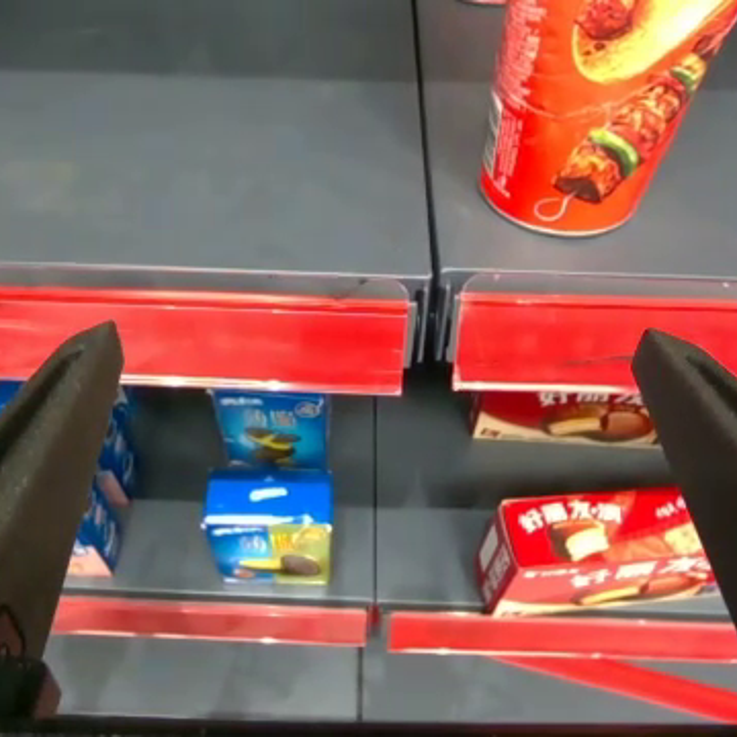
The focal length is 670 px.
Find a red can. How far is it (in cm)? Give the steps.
Location: (604, 60)
Edges: (492, 96), (678, 121)
Span in the image = sqrt((678 - 492)**2 + (121 - 96)**2) = 188 px
True span ~ 6.7 cm
Distance = focal length * true span / span in the image = 670 * 6.7 / 188 = 23.9 cm
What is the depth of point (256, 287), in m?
0.28
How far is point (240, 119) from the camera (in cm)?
34.2
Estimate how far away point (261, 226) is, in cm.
29.8
